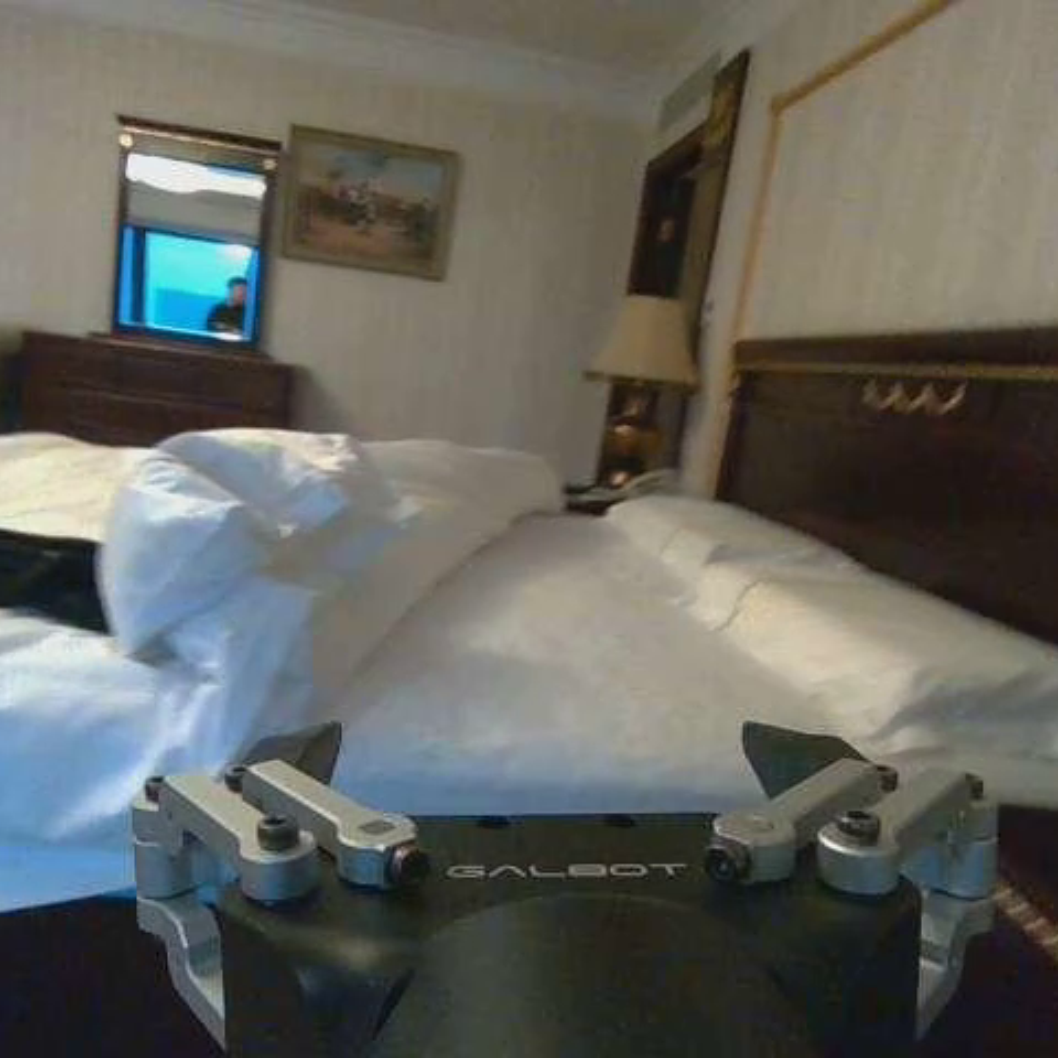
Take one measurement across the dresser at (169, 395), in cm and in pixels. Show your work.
Physical size ≈ 112.5 cm
Edge pixels: (22, 382), (292, 406)
Size in pixels = sqrt((292 - 22)^2 + (406 - 382)^2) = 271 px
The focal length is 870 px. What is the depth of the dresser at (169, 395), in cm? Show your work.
Distance from the camera = focal length * physical size / size in pixels = 870 * 112.5 / 271 = 361.2 cm
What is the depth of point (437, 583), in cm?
161.8
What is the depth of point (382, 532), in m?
1.168
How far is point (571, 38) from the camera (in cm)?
386.8
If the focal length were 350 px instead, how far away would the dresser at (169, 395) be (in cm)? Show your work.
Distance from the camera = focal length * physical size / size in pixels = 350 * 112.5 / 271 = 145.3 cm
